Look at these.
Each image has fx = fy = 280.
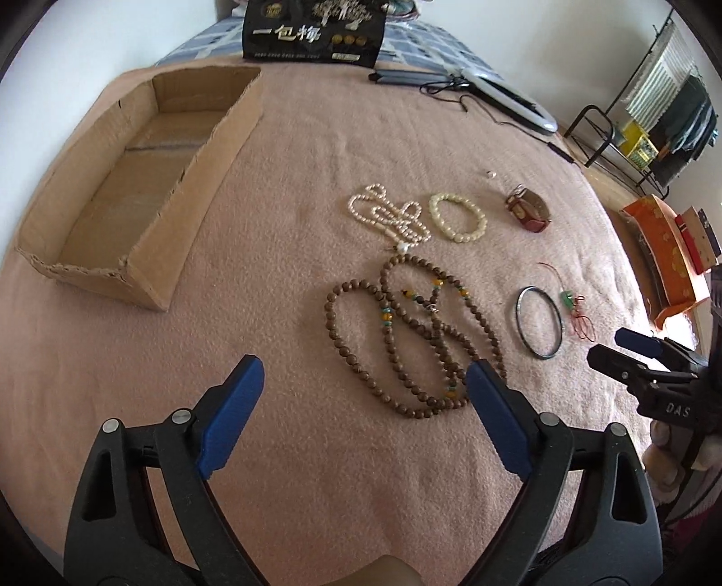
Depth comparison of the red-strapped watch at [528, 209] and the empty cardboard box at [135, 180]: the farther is the red-strapped watch.
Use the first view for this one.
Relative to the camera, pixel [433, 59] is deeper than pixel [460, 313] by 14 inches.
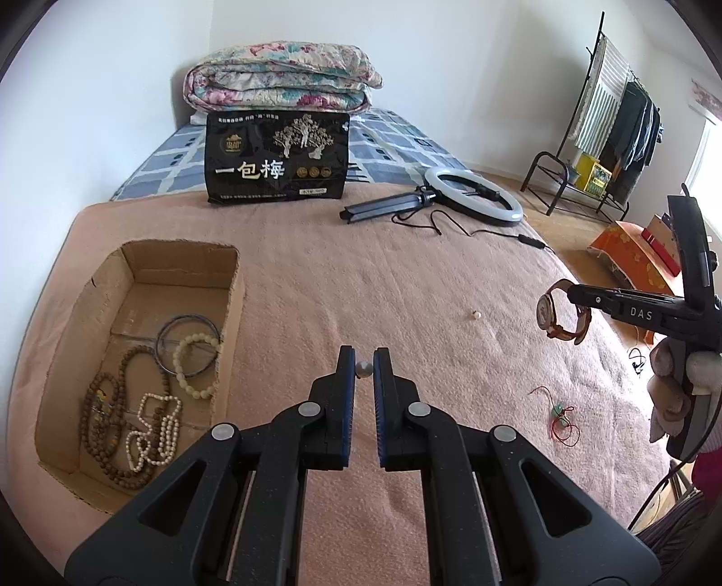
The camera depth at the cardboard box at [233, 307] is 9 inches.
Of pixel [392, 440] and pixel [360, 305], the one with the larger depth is pixel [360, 305].
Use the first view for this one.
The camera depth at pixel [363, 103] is 12 inches.
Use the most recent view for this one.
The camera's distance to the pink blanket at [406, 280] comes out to 14 inches.
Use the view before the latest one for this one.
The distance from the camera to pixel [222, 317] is 7 inches.
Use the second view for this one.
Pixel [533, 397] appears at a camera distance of 10 inches.
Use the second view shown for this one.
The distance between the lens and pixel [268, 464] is 2 inches.
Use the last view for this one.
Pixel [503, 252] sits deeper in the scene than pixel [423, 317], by 6 inches.
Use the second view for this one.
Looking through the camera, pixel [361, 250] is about 15 inches away.
